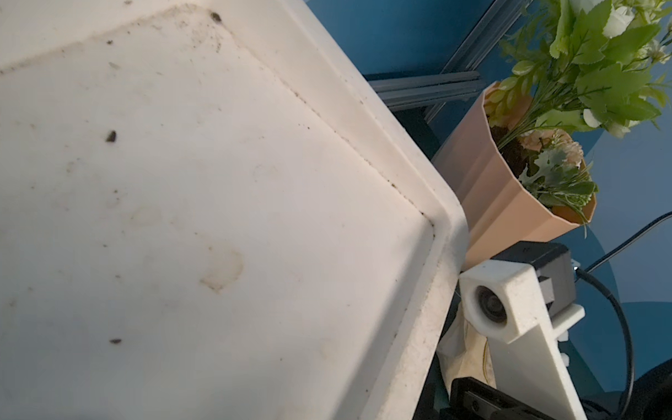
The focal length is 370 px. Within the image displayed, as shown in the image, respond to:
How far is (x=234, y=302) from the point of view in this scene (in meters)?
0.134

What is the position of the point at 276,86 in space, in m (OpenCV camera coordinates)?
(-0.028, -0.056, 0.193)

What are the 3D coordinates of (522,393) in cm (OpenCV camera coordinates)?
(9.1, 8.4, 16.5)

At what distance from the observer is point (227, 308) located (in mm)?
132

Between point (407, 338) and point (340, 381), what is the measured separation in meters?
0.033

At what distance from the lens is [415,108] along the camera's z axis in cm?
67.2

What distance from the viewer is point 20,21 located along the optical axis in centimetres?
13.6

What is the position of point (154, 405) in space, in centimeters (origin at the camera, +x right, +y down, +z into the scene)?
(-5.4, 5.5, 11.0)

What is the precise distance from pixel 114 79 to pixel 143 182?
42 millimetres

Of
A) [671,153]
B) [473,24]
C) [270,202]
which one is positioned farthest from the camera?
[473,24]

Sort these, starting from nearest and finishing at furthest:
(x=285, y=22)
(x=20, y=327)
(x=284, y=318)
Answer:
(x=20, y=327)
(x=284, y=318)
(x=285, y=22)

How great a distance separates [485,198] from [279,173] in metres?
0.315

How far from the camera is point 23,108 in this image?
13.4 cm

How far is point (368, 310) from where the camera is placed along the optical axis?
0.156 m

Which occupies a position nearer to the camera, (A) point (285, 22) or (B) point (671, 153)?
(A) point (285, 22)

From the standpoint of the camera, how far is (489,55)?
655 millimetres

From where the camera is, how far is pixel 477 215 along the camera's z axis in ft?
1.413

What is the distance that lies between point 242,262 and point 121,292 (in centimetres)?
3.9

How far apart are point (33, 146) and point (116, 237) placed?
0.037 metres

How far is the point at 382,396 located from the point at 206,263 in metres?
0.080

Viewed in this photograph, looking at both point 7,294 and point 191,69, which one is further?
point 191,69

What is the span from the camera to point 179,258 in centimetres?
13.3

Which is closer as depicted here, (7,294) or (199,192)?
(7,294)
